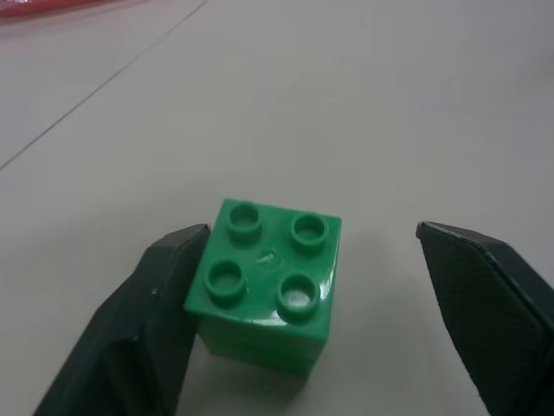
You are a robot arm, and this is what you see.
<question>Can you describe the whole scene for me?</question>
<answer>A green toy brick with four round studs on top sits on a pale, plain surface. Two dark gripper fingers reach in from the lower left and right, on either side of it. Part of a red object shows at the top left corner, and a thin dark line crosses the surface nearby.</answer>
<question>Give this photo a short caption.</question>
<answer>Green toy brick between gripper fingers</answer>
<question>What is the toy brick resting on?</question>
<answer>A pale, flat surface</answer>
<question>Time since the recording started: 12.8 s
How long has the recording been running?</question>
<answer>The recording has been running for 12.8 s.</answer>
<question>I'm wondering whether the green cube at (269,281) is less wide than 5.3 cm. Write 1 for yes and 0 for no.</question>
<answer>1</answer>
